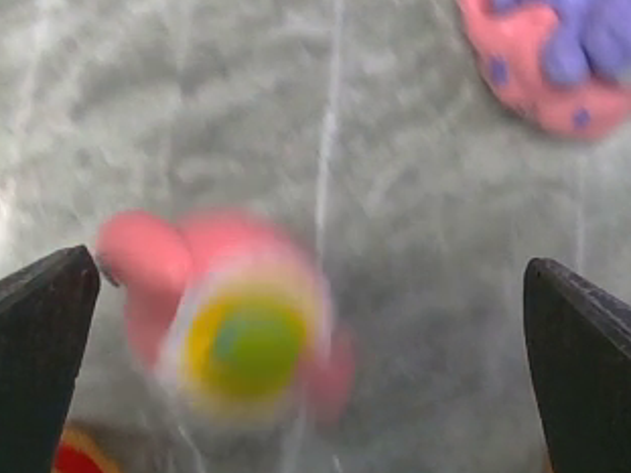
Measured from the camera, is pixel [459, 333] farther than pixel [72, 289]?
Yes

From pixel [528, 167], how far is pixel [615, 384]? Give it in cm. Roughly is fine.
The distance is about 13 cm.

depth from camera for pixel [615, 384]
Give it in cm. Roughly is fine.
It's roughly 10 cm from the lens.

For this image, is the camera closer to pixel [57, 346] or not, when compared with pixel [35, 212]?
Yes

Tell me the distance from the camera to pixel [327, 273]. Give it in cm. Roughly is fine.
Around 21 cm.

